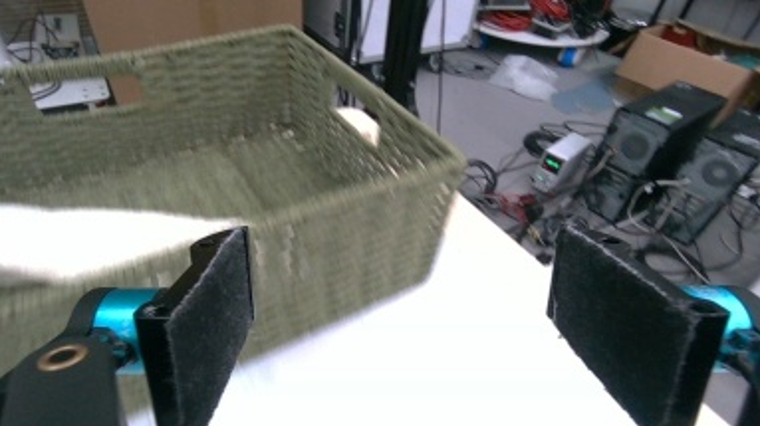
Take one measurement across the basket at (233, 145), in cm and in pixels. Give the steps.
Real size ≈ 34.5 cm
Edge pixels: (29, 65), (425, 276)
Apparent size = √((425 − 29)² + (276 − 65)²) = 449 px
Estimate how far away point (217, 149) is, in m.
0.456
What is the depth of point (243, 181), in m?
0.418
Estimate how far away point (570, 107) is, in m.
2.106
